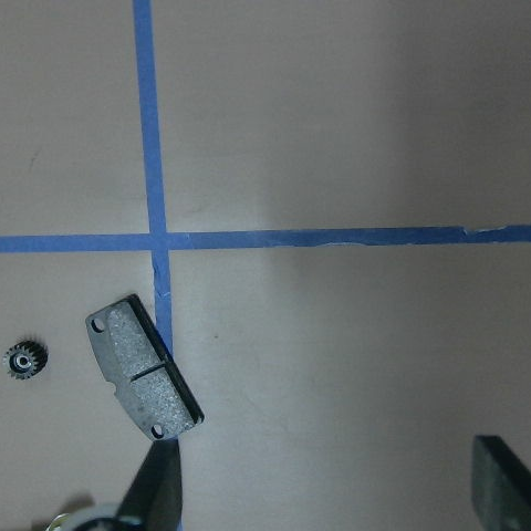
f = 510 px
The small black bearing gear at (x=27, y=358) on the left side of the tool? yes
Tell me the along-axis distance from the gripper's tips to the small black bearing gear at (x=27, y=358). Something like 14.7 centimeters.
